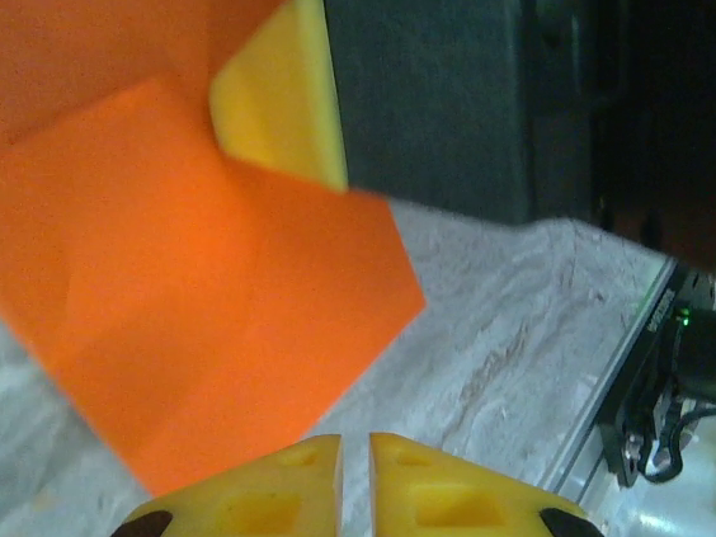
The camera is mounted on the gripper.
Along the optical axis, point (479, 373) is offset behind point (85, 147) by 103 mm.
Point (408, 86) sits 84 mm from the camera.
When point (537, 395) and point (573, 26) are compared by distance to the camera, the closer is point (573, 26).
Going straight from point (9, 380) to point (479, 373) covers 158 mm.
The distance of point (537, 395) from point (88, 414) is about 196 mm.
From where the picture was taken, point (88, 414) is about 100 mm away.
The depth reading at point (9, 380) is 90 mm.
